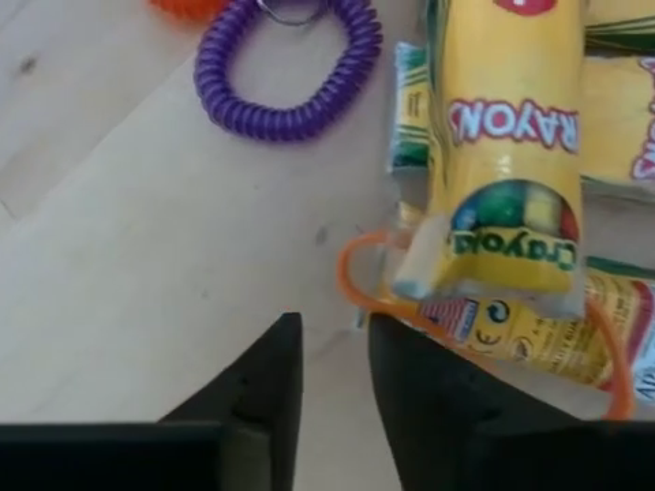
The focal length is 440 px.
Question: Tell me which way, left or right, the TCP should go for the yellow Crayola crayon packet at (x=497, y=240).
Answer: The side of the gripper that the yellow Crayola crayon packet at (x=497, y=240) is on is the right.

